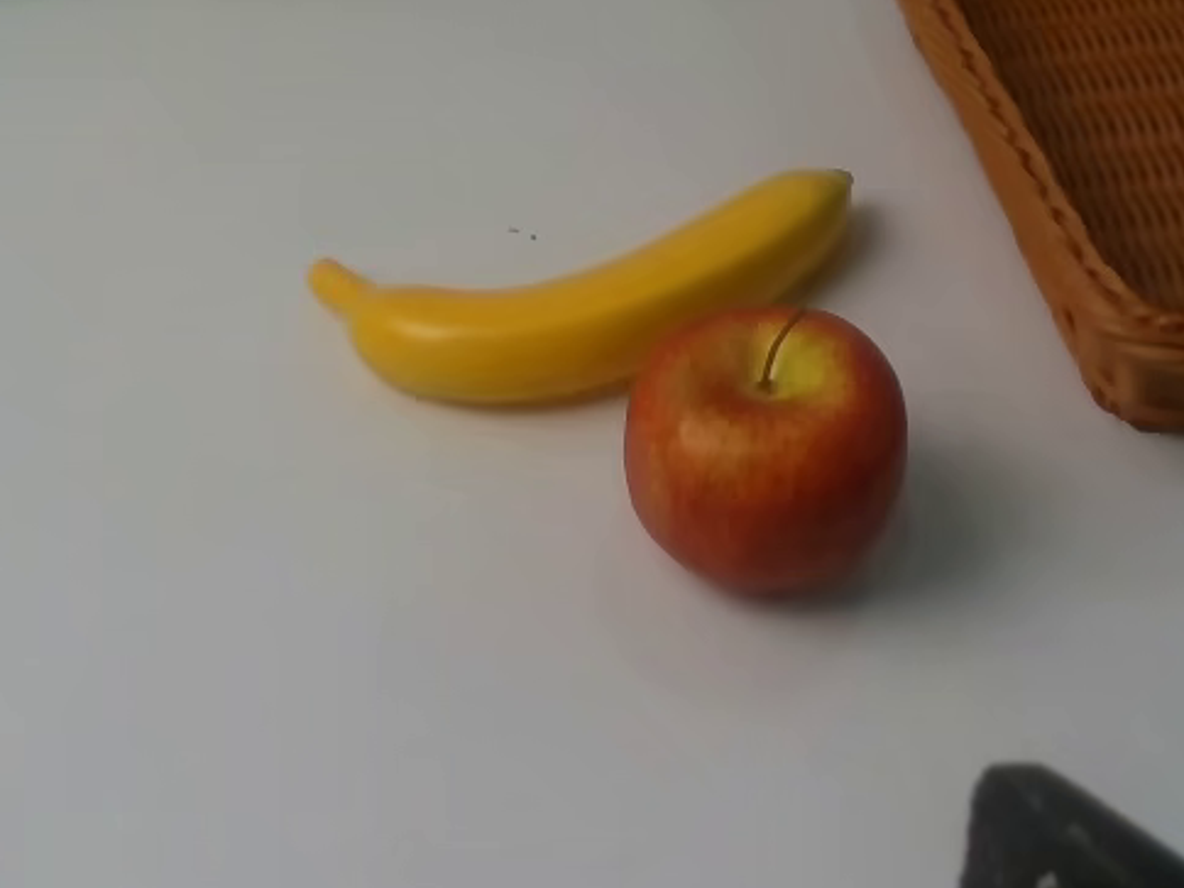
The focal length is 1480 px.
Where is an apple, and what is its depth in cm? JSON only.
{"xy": [766, 412], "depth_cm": 40.2}
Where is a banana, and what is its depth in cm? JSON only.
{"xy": [571, 336], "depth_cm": 47.8}
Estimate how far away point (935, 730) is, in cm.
41.2
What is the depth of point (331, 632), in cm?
44.2
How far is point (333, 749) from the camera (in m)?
0.417
